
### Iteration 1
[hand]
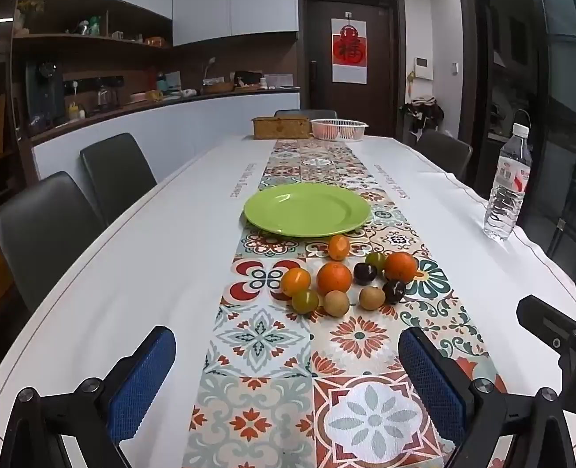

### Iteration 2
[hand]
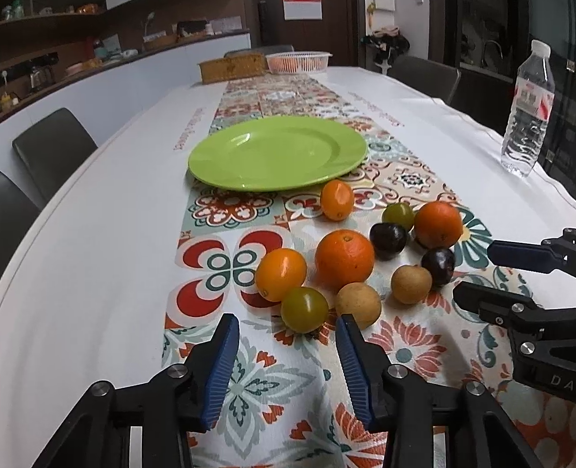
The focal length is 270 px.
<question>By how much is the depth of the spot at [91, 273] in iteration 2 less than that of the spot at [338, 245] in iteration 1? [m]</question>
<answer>0.144</answer>
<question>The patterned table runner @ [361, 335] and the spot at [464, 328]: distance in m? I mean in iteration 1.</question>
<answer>0.125</answer>
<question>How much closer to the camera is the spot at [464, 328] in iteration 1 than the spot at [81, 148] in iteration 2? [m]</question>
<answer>0.594</answer>
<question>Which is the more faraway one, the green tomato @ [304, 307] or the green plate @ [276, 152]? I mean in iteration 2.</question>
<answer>green plate</answer>
